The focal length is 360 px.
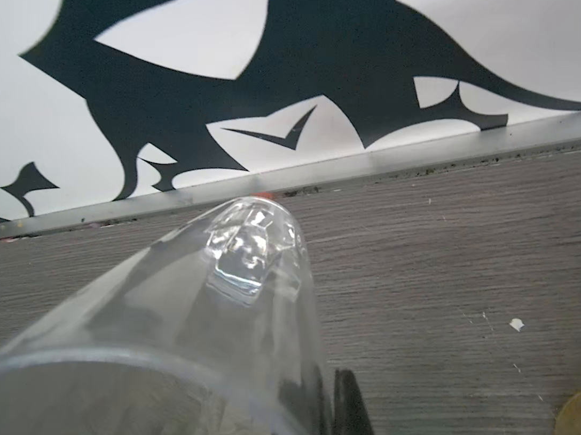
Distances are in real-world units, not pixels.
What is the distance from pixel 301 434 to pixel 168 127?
28.0cm

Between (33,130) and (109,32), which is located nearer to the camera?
(109,32)

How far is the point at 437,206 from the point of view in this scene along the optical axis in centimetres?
26.7

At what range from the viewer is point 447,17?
0.615 feet

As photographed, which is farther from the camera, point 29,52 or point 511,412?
point 29,52

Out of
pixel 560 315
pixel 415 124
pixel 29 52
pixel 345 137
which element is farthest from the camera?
pixel 345 137

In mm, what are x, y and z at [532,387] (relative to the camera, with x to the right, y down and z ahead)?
(152, 99, 216)

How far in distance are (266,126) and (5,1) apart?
0.555ft

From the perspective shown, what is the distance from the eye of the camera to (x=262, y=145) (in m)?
0.325

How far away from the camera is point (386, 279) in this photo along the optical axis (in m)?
0.272

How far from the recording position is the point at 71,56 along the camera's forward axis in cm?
23.9

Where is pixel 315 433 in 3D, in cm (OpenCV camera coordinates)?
(0.6, 4.0, 7.5)

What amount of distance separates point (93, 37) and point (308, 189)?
194mm

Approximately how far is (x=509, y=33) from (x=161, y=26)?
208mm

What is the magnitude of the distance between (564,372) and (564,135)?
0.527 feet

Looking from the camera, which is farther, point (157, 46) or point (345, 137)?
point (345, 137)

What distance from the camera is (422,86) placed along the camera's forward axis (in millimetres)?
241

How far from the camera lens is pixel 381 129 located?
29.0 cm

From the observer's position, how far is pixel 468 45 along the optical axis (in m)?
0.204

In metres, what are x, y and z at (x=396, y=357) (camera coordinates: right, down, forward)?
(0.077, 0.092, 0.256)

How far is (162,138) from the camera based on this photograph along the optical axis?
0.326m

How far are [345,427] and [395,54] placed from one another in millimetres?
205

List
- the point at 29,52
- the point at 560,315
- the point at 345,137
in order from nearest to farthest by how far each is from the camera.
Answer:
the point at 560,315 < the point at 29,52 < the point at 345,137
